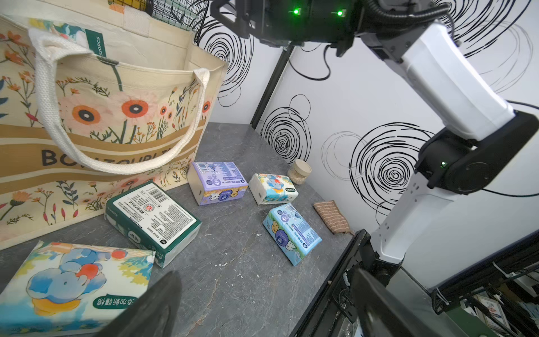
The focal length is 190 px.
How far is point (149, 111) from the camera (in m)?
0.262
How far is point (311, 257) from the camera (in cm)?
53.5
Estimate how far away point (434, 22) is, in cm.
23.0
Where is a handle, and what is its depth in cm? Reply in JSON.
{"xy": [53, 47], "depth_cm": 16.0}
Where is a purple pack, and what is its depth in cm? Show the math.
Location: (216, 179)
Opposite edges: (189, 185), (242, 176)
Span in the image = √((242 - 189)² + (185 - 176)²) = 54 px
Physical span ≈ 14.3 cm
Distance from the camera = focal length × physical span / span in the image = 190 × 14.3 / 54 = 50.3 cm
